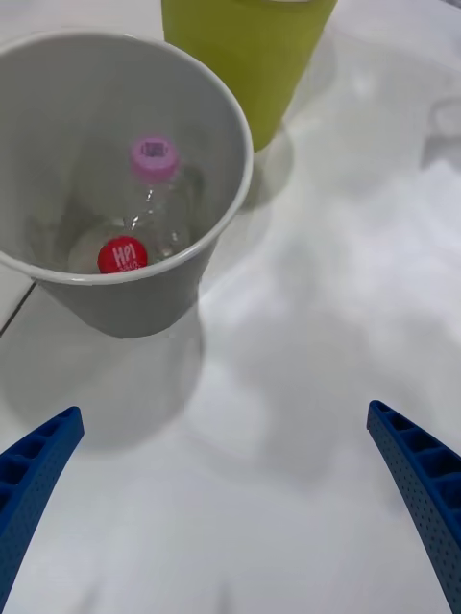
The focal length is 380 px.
Q: How far is the pink-capped bottle at (155, 159) from where the picture was taken (inches)?
A: Around 14.0 in.
Q: How far is the plastic bottle at (121, 256) from where the picture was taken (inches)?
A: Around 13.9 in.
Q: How far is the surface at (336, 438) from where the picture was taken (inches)?
A: Around 16.9 in.
Q: How far is the surface at (229, 96) from where the picture was taken (inches)?
A: Around 11.0 in.
